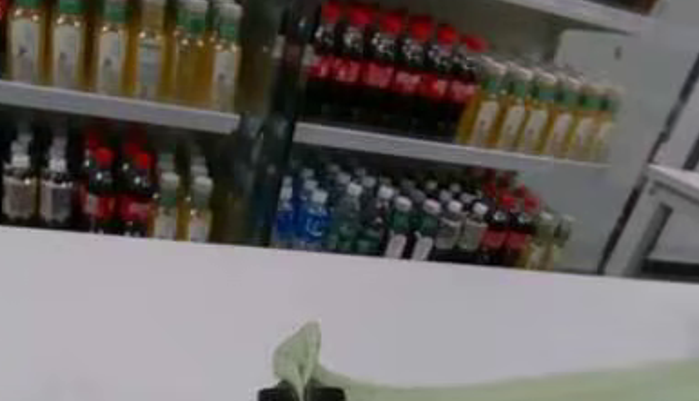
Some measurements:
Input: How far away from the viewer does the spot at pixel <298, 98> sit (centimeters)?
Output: 114.5 centimeters.
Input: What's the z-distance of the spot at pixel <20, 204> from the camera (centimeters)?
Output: 108.0 centimeters from the camera.
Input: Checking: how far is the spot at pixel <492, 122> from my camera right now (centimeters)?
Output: Estimated at 146.8 centimeters.
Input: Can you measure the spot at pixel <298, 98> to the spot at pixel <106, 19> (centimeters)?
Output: Just about 37.7 centimeters.
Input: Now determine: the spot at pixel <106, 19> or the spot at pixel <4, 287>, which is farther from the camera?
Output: That would be the spot at pixel <106, 19>.
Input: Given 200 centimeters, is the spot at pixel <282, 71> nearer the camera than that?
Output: yes
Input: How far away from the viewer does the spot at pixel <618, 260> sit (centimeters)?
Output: Around 156.8 centimeters.
